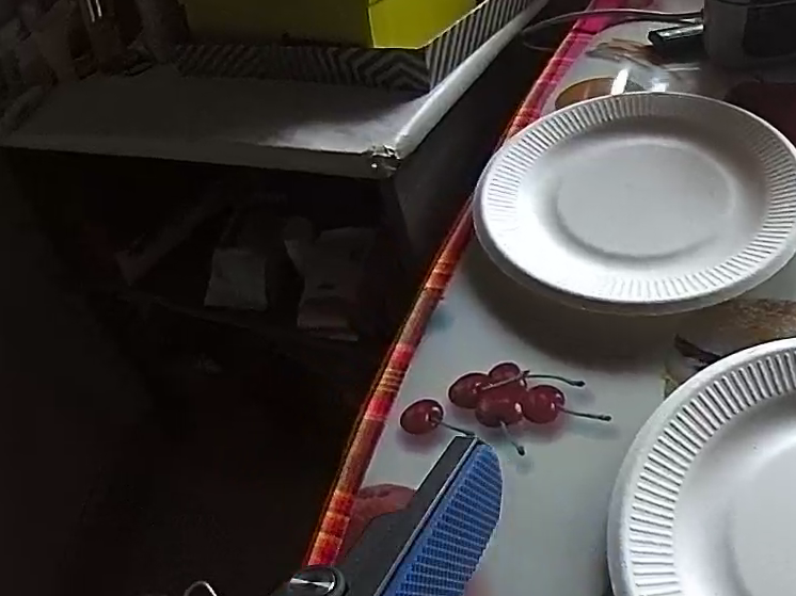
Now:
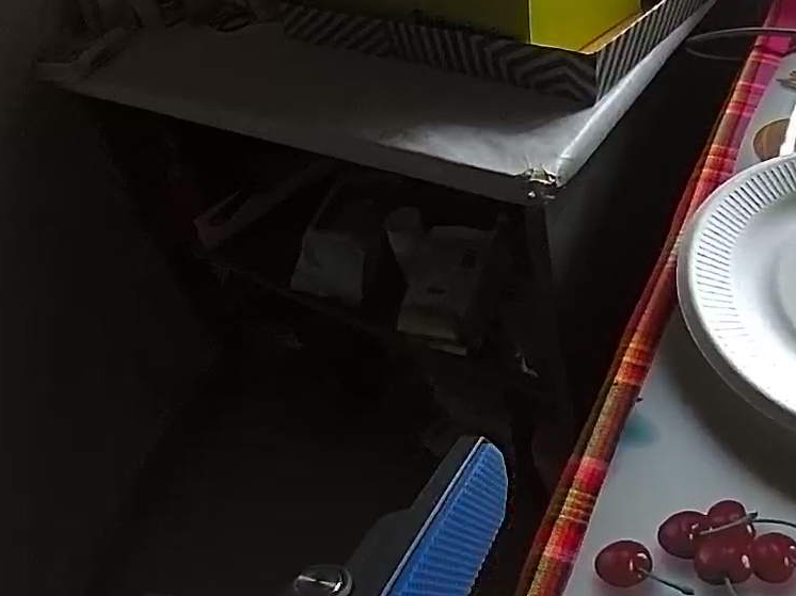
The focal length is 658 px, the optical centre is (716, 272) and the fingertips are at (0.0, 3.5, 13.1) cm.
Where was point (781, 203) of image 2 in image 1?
[567, 140]
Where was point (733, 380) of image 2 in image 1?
[514, 273]
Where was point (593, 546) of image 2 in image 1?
[400, 407]
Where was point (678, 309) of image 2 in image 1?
[473, 227]
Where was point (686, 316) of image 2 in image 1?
[478, 230]
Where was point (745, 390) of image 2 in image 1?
[524, 280]
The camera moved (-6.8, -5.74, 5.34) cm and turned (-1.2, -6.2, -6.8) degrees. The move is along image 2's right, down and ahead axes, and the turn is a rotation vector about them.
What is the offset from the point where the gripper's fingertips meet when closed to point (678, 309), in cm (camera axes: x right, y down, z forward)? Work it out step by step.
Same point in image 1: (473, 227)
Lens distortion: too large to triangulate
Depth by eye ≈ 28.5 cm
Right of the camera = (x - centre x) · depth / focal length = (678 - 716) · 28.5 / 658 = -1.6 cm
Down from the camera = (y - centre y) · depth / focal length = (309 - 272) · 28.5 / 658 = 1.6 cm
Offset = (right, down, depth) - fingertips = (-1.6, 1.6, 28.5) - (0.0, 3.5, 13.1) = (-1.6, -1.9, 15.4) cm
Between the fingers? no
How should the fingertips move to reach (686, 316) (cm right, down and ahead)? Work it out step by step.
Same point in image 1: (478, 230)
Lens distortion: too large to triangulate
Depth by eye ≈ 26.4 cm
Right of the camera = (x - centre x) · depth / focal length = (686 - 716) · 26.4 / 658 = -1.2 cm
Down from the camera = (y - centre y) · depth / focal length = (316 - 272) · 26.4 / 658 = 1.8 cm
Offset = (right, down, depth) - fingertips = (-1.2, 1.8, 26.4) - (0.0, 3.5, 13.1) = (-1.2, -1.7, 13.3) cm
Between the fingers? no
